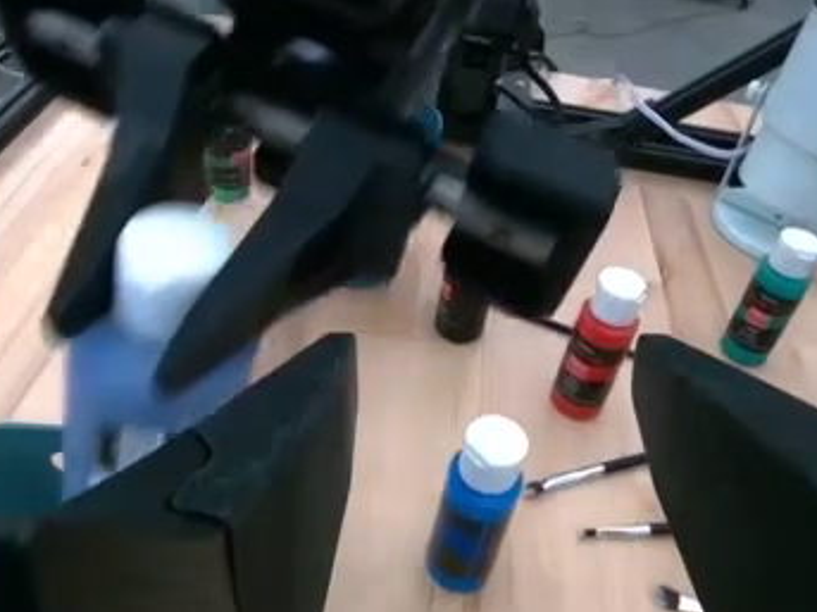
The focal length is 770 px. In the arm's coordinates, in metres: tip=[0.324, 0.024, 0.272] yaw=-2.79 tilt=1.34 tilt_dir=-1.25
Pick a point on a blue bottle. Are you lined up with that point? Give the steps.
Blue bottle: pixel (484, 479)
Going straight down, the gripper lands: below the image
Error right in the image ≈ 0.038 m
Error up in the image ≈ 0.134 m
Image right, in the arm's axes = (cos(yaw), sin(yaw)) = (cos(-2.79), sin(-2.79)) = (-0.939, -0.344)
Image up, in the arm's axes = (-sin(yaw), cos(yaw)) = (0.344, -0.939)
Move = error right * image right + error up * image up = 0.038 * (-0.939, -0.344) + 0.134 * (0.344, -0.939) = (0.010, -0.139) m
New position = tip + move = (0.324, 0.024) + (0.010, -0.139) = (0.334, -0.115) m
Length of the move = sqrt(0.010^2 + (-0.139)^2) = 0.139 m
Lined up (within 0.02 m)? 0.139 >= 0.02, so no
